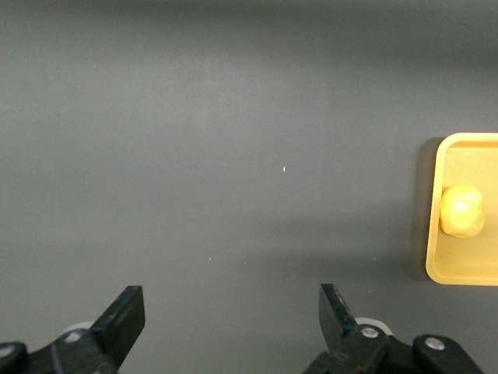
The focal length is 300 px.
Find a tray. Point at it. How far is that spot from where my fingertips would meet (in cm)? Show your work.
Where the fingertips would meet: pixel (232, 304), depth ≈ 16.4 cm
Tray: pixel (468, 155), depth ≈ 52.3 cm
Forward = object depth − fingertip depth = 52.3 − 16.4 = 35.9 cm
Right of the fingertips ≈ 38.9 cm
Down from the fingertips ≈ -12.3 cm
Distance = √(forward² + right² + down²) = √(35.9² + 38.9² + (-12.3)²) = 54.3 cm
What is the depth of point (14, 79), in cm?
54.2
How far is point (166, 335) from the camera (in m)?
0.601
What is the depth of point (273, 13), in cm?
50.7
